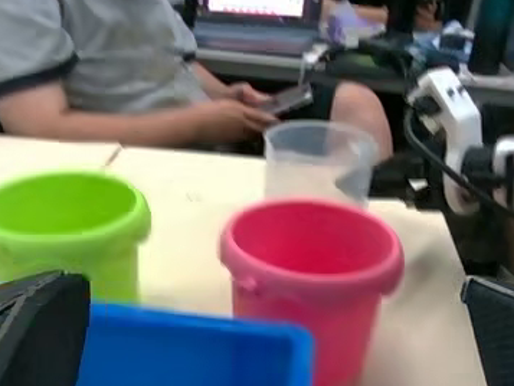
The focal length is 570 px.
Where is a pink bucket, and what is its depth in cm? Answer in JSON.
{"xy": [287, 280], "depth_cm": 31.8}
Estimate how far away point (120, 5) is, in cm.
96.4
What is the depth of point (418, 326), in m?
0.439
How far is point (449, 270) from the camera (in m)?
0.515
